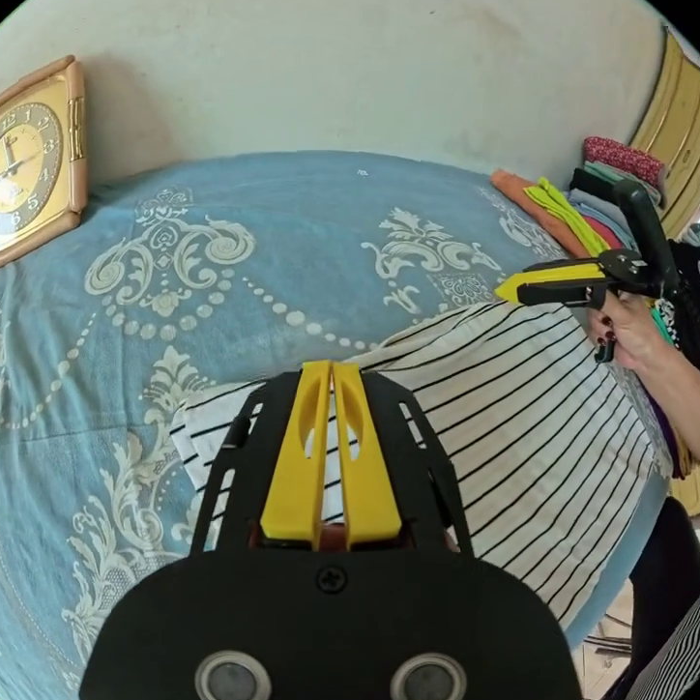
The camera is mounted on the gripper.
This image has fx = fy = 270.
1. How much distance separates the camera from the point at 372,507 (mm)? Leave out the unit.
64
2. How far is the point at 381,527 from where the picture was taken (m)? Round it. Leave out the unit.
0.06
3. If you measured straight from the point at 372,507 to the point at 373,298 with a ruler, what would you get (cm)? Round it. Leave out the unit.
34
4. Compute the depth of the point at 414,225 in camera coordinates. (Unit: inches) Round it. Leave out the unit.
20
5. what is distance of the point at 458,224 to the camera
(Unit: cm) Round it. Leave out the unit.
56
